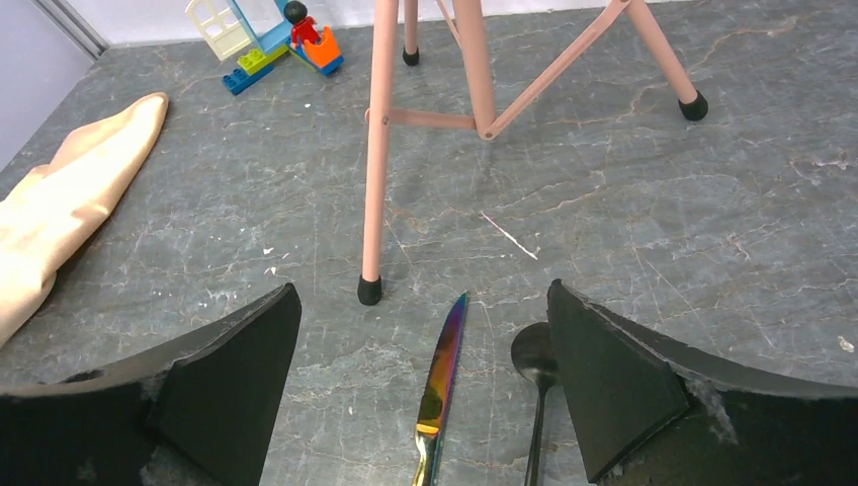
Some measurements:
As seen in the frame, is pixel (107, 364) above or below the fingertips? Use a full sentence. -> In the frame, pixel (107, 364) is below the fingertips.
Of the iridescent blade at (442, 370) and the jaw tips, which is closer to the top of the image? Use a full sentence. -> The jaw tips are nearer the top of the image than the iridescent blade at (442, 370).
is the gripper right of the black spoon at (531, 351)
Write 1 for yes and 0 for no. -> 0
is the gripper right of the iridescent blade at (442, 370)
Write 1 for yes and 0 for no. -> 0
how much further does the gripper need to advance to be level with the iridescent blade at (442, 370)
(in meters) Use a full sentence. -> Looking down the gripper's axis, the fingertips are behind the iridescent blade at (442, 370) by 0.051 meters.
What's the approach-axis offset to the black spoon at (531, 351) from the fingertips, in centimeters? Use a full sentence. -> In the gripper's forward direction, the gap from the tips to the black spoon at (531, 351) measures 5.6 centimeters.
